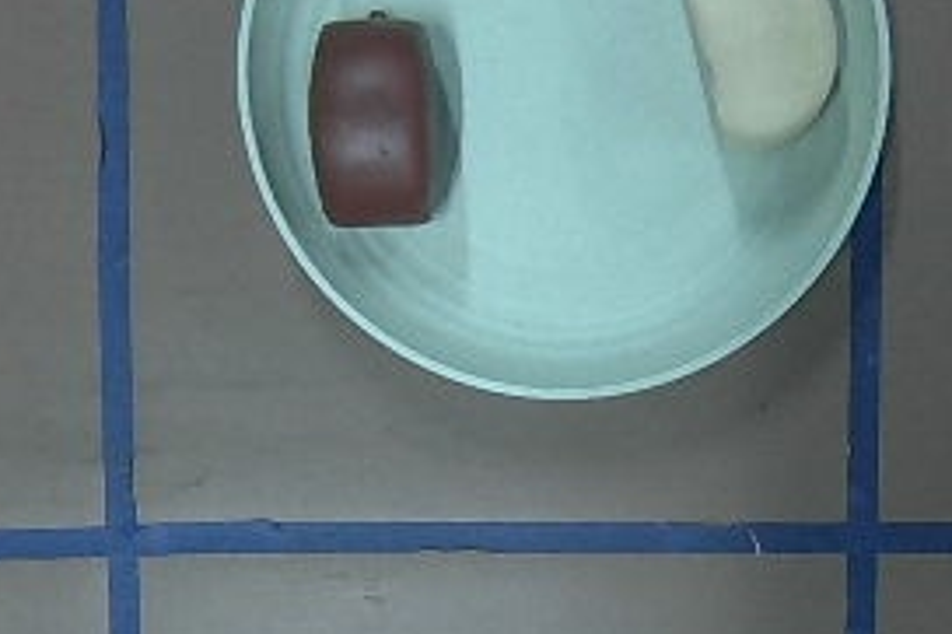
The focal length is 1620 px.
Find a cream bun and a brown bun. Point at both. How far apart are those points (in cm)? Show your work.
Cream bun: pixel (764, 36), depth ≈ 47.7 cm
Brown bun: pixel (376, 117), depth ≈ 48.0 cm
Gap across the image ≈ 11.7 cm
Depth gap = 48.0 - 47.7 = 0.3 cm
Total distance = √(gap across the image² + depth gap²) = √(11.7² + 0.3²) = 11.7 cm
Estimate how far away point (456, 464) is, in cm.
52.4
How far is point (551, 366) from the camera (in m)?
0.51
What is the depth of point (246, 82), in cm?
49.3
